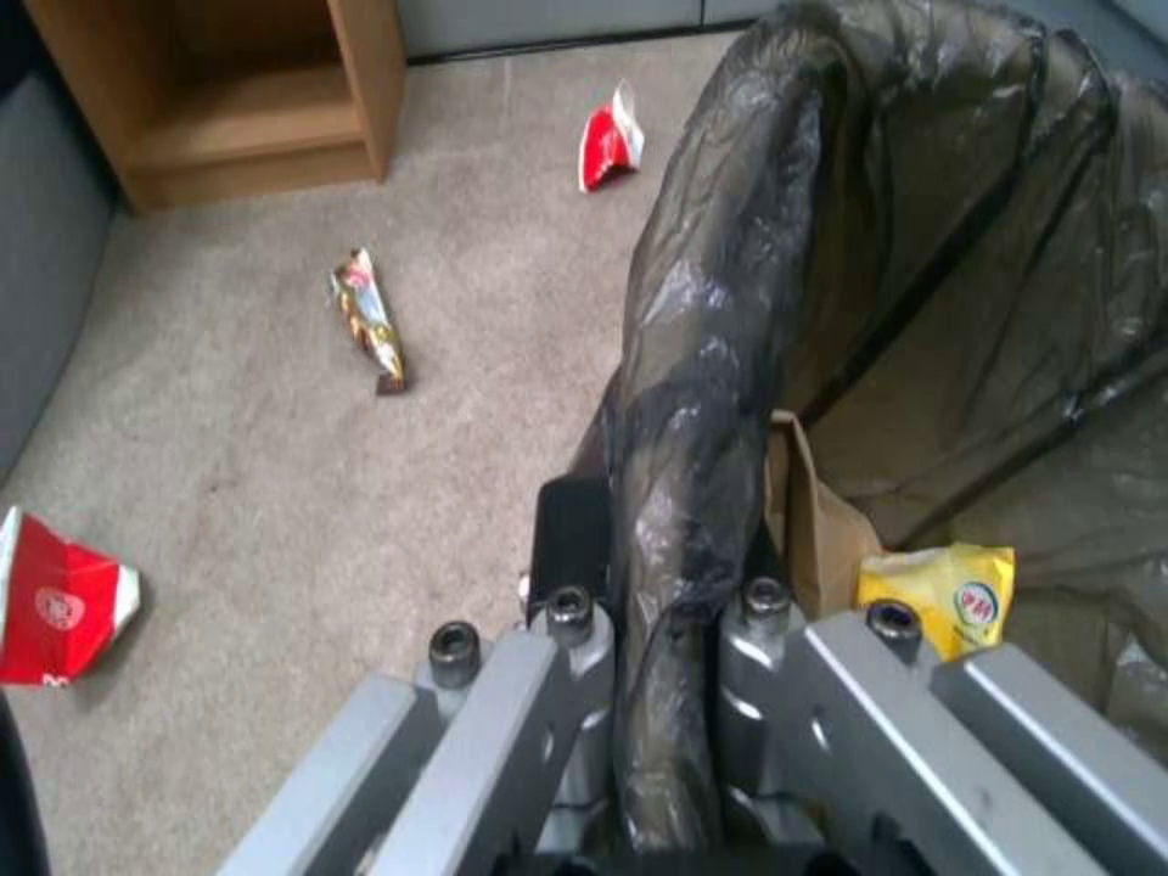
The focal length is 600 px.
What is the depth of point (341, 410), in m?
0.703
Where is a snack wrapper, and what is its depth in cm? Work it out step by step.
Pixel: (354, 293)
Opposite edges: (345, 263), (391, 393)
Apparent size = √((391 − 345)² + (393 − 263)²) = 138 px
Actual size ≈ 17.3 cm
Depth = focal length × actual size ÷ apparent size = 600 × 17.3 ÷ 138 = 75.2 cm
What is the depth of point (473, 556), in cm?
59.6
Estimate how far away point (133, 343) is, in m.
0.784
